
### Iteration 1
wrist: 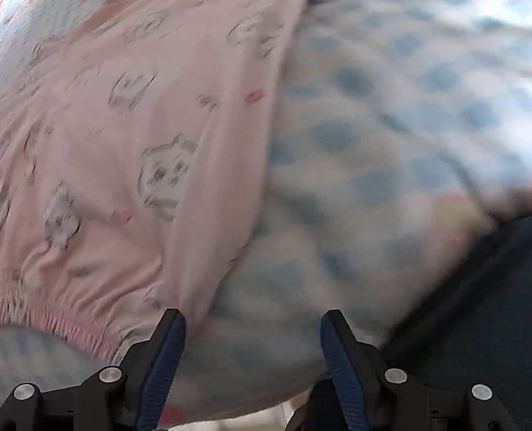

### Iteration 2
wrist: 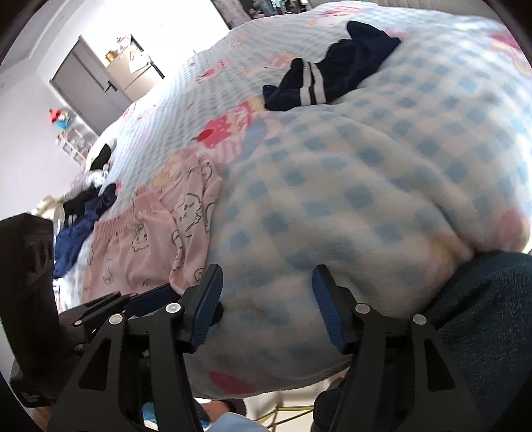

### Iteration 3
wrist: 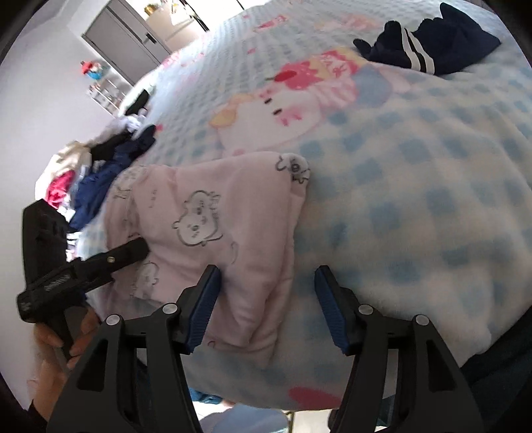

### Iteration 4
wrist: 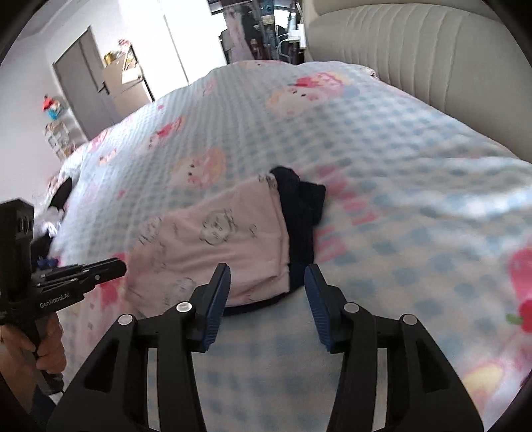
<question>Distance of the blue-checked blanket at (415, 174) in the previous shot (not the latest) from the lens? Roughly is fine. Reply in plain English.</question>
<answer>In camera coordinates, the blue-checked blanket at (415, 174) in the previous shot (not the latest) has a depth of 8 cm.</answer>
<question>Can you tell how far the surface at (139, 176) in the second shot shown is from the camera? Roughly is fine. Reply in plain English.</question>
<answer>The z-distance from the camera to the surface at (139, 176) in the second shot shown is 34 cm.</answer>
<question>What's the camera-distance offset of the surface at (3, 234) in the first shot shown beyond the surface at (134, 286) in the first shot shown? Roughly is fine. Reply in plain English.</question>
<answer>The extra depth of the surface at (3, 234) in the first shot shown over the surface at (134, 286) in the first shot shown is 4 cm.</answer>
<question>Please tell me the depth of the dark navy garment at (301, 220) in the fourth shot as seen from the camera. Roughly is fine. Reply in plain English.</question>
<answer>The depth at the dark navy garment at (301, 220) in the fourth shot is 18 cm.</answer>
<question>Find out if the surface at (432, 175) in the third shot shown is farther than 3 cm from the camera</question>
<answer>yes</answer>
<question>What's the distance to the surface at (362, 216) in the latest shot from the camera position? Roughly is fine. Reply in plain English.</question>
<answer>The depth of the surface at (362, 216) in the latest shot is 16 cm.</answer>
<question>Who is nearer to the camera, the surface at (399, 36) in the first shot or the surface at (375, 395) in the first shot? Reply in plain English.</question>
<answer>Between the surface at (399, 36) in the first shot and the surface at (375, 395) in the first shot, the lens is nearest to the surface at (375, 395) in the first shot.</answer>
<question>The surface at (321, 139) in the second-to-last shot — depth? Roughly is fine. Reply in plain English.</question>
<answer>Along the camera's viewing axis, the surface at (321, 139) in the second-to-last shot is 13 cm out.</answer>
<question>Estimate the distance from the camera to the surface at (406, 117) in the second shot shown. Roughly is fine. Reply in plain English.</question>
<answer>The distance between the lens and the surface at (406, 117) in the second shot shown is 12 cm.</answer>
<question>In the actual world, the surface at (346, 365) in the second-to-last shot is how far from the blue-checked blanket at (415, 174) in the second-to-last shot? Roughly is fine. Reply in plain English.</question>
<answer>The surface at (346, 365) in the second-to-last shot and the blue-checked blanket at (415, 174) in the second-to-last shot sit about 10 cm from each other.</answer>
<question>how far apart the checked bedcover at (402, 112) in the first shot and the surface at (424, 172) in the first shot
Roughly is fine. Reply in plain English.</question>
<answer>The surface at (424, 172) in the first shot lies at a distance from the checked bedcover at (402, 112) in the first shot of about 3 cm.</answer>
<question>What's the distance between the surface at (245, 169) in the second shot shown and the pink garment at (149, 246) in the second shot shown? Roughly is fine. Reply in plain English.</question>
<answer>Going straight from the surface at (245, 169) in the second shot shown to the pink garment at (149, 246) in the second shot shown covers 12 cm.</answer>
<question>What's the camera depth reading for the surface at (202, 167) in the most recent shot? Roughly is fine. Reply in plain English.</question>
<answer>The surface at (202, 167) in the most recent shot appears at a camera distance of 40 cm.</answer>
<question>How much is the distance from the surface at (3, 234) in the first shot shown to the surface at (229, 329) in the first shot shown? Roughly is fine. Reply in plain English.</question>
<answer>The 3D distance between the surface at (3, 234) in the first shot shown and the surface at (229, 329) in the first shot shown comes to 18 cm.</answer>
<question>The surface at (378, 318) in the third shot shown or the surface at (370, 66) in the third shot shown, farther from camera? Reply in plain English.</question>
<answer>Depth comparison of the surface at (378, 318) in the third shot shown and the surface at (370, 66) in the third shot shown: the farther is the surface at (370, 66) in the third shot shown.</answer>
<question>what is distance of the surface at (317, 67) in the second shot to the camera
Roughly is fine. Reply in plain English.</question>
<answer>Relative to the camera, the surface at (317, 67) in the second shot sits at a depth of 25 cm.</answer>
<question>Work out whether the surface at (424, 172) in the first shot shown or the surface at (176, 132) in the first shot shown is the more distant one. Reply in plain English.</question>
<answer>Of the surface at (424, 172) in the first shot shown and the surface at (176, 132) in the first shot shown, the one sitting further away is the surface at (176, 132) in the first shot shown.</answer>
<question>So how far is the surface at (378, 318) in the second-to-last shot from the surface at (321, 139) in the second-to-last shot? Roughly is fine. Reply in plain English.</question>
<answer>Between the surface at (378, 318) in the second-to-last shot and the surface at (321, 139) in the second-to-last shot, the distance is 11 cm.</answer>
